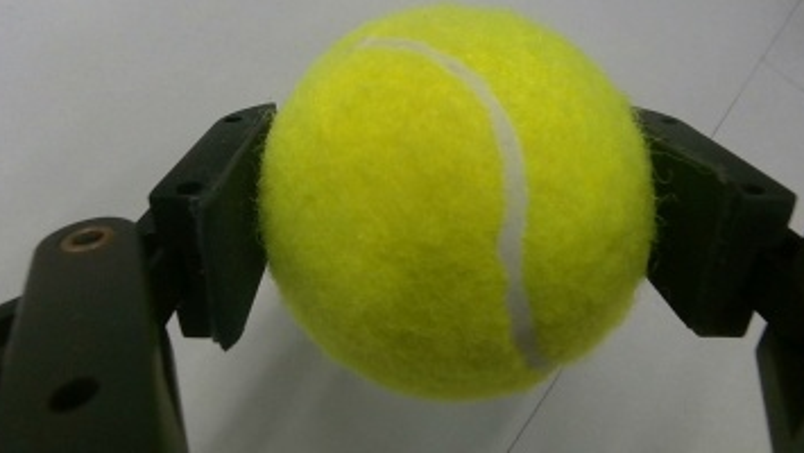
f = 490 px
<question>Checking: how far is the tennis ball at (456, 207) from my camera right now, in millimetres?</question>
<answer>71 mm</answer>
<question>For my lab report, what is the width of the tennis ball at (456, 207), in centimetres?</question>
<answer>6.8 cm</answer>
